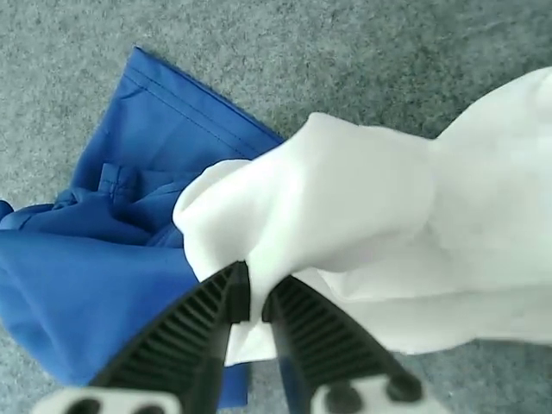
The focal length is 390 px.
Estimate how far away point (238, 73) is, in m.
0.219
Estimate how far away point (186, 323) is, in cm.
9.8
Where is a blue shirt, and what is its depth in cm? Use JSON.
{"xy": [95, 258], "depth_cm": 15.5}
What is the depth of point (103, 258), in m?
0.156
